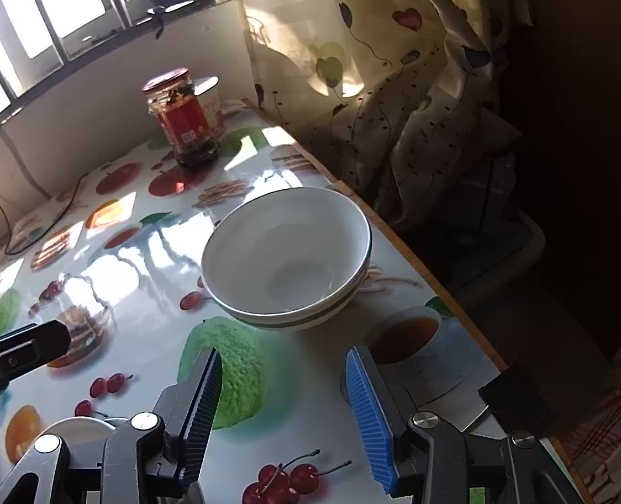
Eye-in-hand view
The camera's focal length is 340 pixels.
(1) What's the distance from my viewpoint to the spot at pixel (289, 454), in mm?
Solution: Approx. 178 millimeters.
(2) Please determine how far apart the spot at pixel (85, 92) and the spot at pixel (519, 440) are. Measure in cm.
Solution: Approx. 74 centimeters.
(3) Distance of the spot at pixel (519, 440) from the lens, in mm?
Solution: Approx. 64 millimeters.
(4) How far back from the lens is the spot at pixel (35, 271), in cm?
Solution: Approx. 38 centimeters.
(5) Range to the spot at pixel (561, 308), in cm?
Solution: Approx. 81 centimeters.
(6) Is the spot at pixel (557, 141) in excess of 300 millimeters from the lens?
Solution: Yes.
